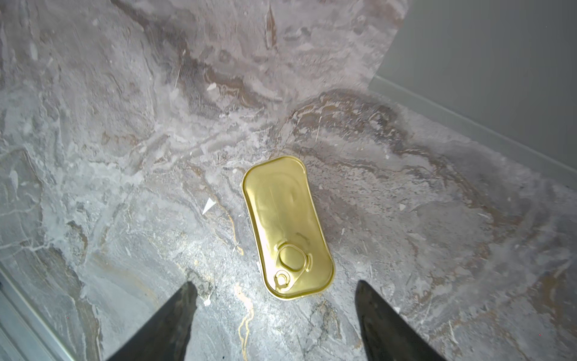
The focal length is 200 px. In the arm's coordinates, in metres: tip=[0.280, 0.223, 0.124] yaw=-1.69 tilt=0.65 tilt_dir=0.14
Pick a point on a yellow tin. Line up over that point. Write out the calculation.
Yellow tin: pixel (297, 263)
Going straight down, the gripper lands at: (288, 259)
Error right in the picture: about 0.007 m
Error up in the picture: about -0.003 m
Picture right, in the arm's axes = (cos(yaw), sin(yaw)) = (cos(-1.69), sin(-1.69)) = (-0.119, -0.993)
Picture up, in the arm's axes = (-sin(yaw), cos(yaw)) = (0.993, -0.119)
Move = error right * picture right + error up * picture up = 0.007 * (-0.119, -0.993) + (-0.003) * (0.993, -0.119) = (-0.004, -0.007) m
Target = tip + move = (0.280, 0.223) + (-0.004, -0.007) = (0.276, 0.216) m
Length of the move = sqrt((-0.004)^2 + (-0.007)^2) = 0.008 m
Already lined up (within 0.02 m)? 0.008 < 0.02, so yes
